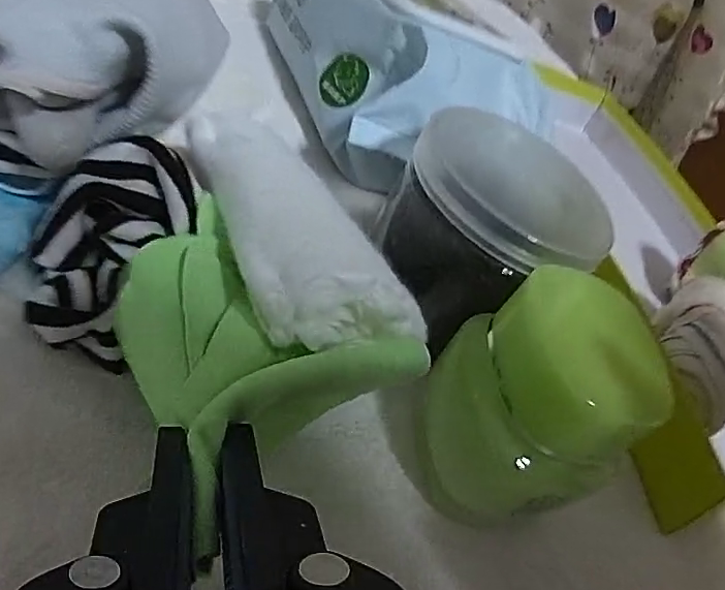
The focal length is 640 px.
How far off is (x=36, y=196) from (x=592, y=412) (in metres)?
0.148

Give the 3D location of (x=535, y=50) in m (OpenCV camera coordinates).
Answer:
(0.171, -0.220, 0.548)

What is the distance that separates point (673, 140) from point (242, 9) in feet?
3.108

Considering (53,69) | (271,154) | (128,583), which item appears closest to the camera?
(128,583)

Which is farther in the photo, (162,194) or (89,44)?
(162,194)

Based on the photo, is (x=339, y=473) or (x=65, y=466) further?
(x=339, y=473)

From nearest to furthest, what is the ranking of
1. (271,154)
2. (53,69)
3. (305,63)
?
(53,69) → (271,154) → (305,63)

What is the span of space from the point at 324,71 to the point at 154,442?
0.174 m

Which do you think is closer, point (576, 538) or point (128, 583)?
point (128, 583)

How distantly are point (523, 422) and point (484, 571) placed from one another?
49 millimetres

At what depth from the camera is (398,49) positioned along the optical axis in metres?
0.231

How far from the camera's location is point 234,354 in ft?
0.413

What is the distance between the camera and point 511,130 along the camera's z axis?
8.22 inches

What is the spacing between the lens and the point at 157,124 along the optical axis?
162mm

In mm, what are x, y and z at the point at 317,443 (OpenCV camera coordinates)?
(-11, 39, 165)

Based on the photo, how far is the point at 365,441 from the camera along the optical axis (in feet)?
0.568

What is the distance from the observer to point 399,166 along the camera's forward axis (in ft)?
0.764

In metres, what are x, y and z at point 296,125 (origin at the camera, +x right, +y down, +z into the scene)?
(-0.027, -0.072, 0.266)

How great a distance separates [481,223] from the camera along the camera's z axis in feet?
0.559

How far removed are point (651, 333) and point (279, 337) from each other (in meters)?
0.106

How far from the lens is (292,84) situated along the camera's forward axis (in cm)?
29.0

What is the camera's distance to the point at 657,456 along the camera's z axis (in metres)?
0.213

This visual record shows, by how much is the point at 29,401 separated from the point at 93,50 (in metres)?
0.085
